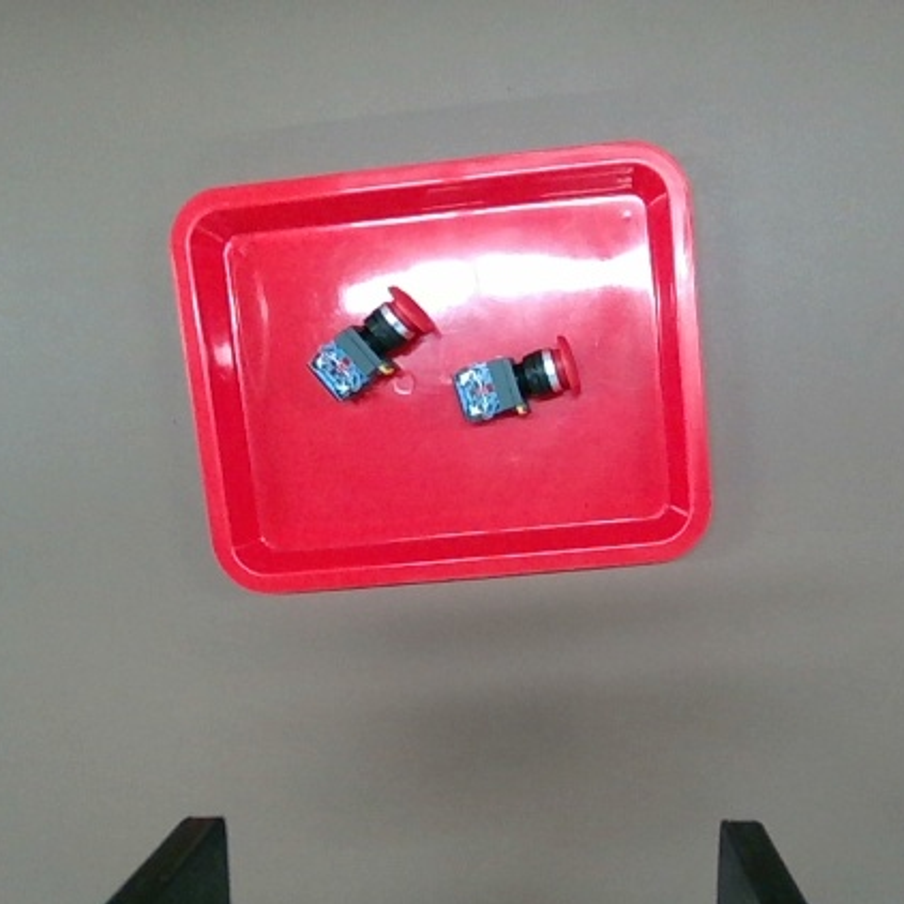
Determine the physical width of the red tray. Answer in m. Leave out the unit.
0.329
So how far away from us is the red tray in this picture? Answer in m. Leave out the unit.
0.545
